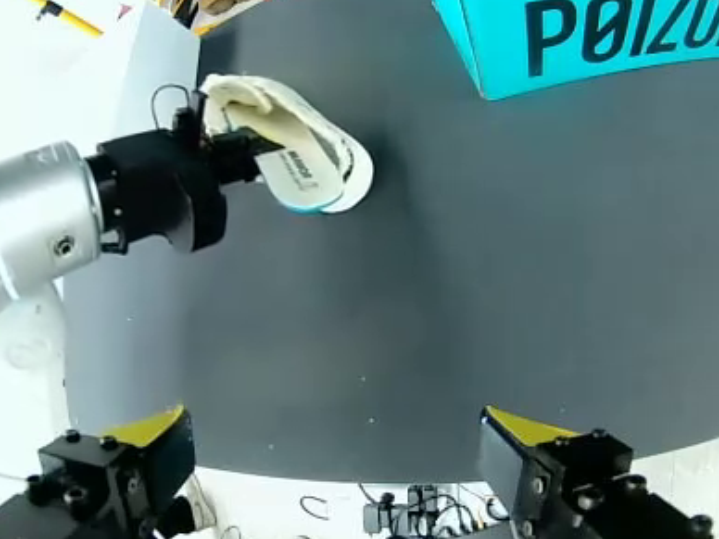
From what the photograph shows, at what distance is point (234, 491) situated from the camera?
1284 mm

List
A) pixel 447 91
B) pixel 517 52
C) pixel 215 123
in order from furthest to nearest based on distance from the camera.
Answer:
pixel 447 91, pixel 215 123, pixel 517 52

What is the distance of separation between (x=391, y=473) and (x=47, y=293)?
34.0 centimetres

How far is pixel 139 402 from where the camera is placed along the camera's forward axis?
479mm

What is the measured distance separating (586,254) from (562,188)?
6.4cm

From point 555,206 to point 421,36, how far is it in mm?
248

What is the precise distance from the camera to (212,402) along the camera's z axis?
0.427m

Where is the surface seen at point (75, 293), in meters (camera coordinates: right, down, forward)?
(-0.528, 0.041, 0.588)

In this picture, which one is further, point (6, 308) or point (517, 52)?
point (517, 52)

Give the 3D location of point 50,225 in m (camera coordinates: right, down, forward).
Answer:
(-0.194, -0.030, 0.190)

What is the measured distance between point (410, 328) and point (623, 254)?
8.25 inches

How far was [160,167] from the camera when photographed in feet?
0.800

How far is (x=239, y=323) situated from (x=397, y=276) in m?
0.189

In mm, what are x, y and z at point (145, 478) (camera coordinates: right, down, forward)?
(-49, 49, 71)

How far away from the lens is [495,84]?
0.325m

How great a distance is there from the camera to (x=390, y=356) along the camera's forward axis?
1.168 ft

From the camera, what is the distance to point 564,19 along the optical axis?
0.773 feet

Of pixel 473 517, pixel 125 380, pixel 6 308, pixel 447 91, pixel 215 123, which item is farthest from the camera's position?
pixel 473 517

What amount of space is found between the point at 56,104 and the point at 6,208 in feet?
2.130

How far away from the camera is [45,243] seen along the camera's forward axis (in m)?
0.190

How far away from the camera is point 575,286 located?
302 mm

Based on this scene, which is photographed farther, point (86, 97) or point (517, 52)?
point (86, 97)

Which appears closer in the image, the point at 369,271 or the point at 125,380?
the point at 369,271
